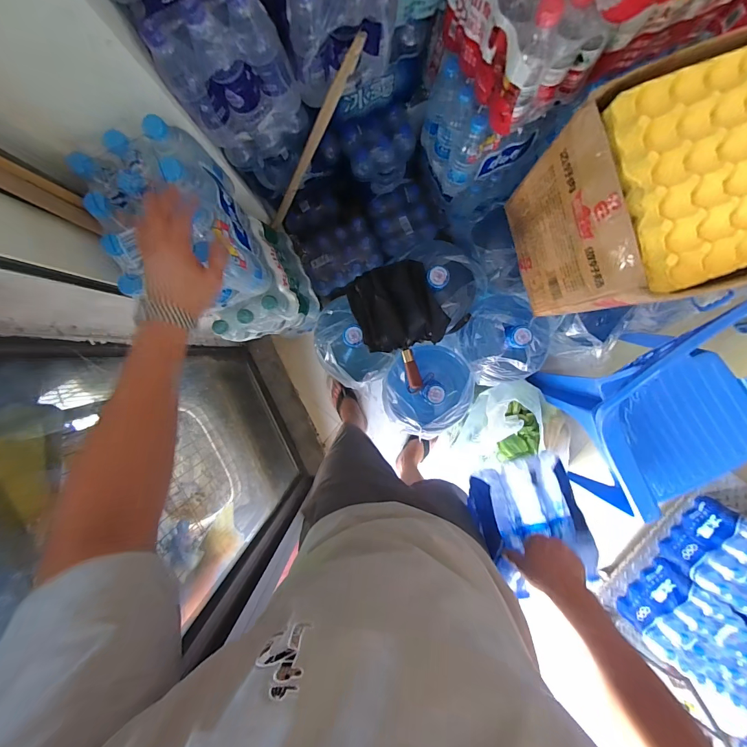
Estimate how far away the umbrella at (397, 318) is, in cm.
95.6
